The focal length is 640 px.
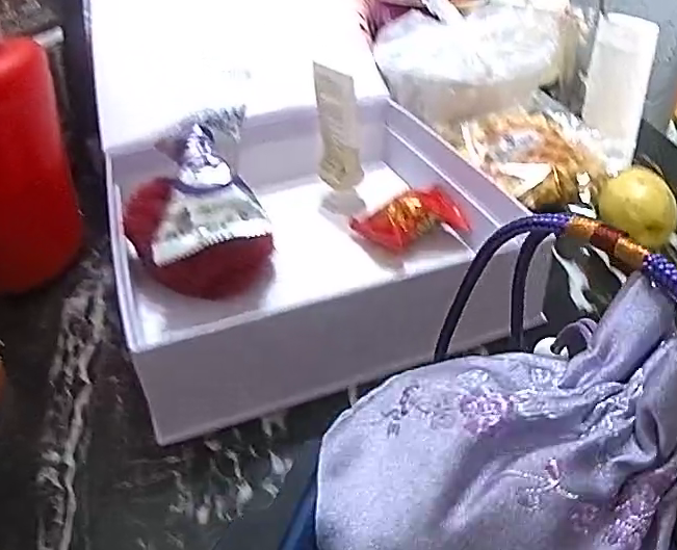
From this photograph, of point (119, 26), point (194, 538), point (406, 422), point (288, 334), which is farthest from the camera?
point (119, 26)

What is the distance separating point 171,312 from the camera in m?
0.372

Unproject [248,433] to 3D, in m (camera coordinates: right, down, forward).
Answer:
(-0.045, 0.075, 0.301)

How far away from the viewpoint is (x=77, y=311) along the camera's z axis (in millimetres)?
384

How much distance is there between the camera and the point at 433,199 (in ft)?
1.365

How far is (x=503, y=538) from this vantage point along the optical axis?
0.078 meters

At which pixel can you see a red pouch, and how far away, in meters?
(197, 234), 0.339 meters

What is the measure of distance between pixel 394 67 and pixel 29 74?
0.885 ft

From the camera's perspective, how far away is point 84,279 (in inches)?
16.22

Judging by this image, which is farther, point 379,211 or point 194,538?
point 379,211

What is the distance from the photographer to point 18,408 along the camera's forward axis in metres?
0.318

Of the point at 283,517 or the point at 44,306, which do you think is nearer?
the point at 283,517

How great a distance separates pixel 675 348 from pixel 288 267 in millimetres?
331

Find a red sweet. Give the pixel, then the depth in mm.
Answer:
(410, 218), 394 mm

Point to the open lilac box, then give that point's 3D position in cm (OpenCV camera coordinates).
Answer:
[311,338], at (-1.3, 2.9, 29.7)

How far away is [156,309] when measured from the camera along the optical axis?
14.72 inches

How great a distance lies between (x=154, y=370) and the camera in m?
0.275

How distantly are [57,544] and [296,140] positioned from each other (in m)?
0.331

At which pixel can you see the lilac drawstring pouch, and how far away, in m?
[509, 525], 0.079 m

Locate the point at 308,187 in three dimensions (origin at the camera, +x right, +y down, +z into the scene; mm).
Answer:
(-24, -66, 486)
